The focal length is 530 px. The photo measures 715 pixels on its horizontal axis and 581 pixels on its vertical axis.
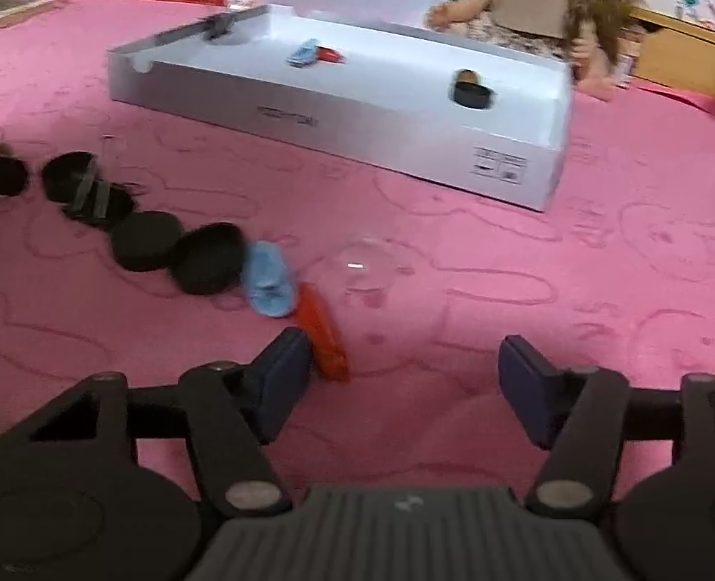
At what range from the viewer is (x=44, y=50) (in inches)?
16.83

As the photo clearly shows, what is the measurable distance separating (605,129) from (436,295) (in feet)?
0.912

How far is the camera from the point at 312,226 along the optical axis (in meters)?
0.239

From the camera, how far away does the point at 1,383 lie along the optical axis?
0.152 meters

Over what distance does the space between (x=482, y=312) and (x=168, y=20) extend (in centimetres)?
53.7

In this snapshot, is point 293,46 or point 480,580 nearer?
point 480,580

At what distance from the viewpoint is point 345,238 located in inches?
9.24

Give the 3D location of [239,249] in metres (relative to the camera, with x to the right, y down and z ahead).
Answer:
(-0.045, -0.015, 0.198)

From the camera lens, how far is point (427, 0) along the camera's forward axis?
51.9cm

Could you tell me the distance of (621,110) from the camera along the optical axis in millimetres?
440

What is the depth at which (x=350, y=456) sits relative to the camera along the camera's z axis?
0.496 ft

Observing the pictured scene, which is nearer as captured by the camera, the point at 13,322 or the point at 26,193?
the point at 13,322

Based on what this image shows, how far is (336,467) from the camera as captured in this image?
14.8cm

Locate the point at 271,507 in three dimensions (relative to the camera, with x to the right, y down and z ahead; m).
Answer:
(-0.011, 0.026, 0.060)

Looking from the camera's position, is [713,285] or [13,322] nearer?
[13,322]

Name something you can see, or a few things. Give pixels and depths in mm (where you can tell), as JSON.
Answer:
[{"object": "clear dome", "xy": [367, 265]}, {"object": "tray", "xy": [346, 124], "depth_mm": 277}, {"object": "blue-and-red clip", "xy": [292, 295], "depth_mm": 186}]

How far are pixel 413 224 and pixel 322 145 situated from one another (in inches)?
3.15

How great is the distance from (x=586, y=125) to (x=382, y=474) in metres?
0.354
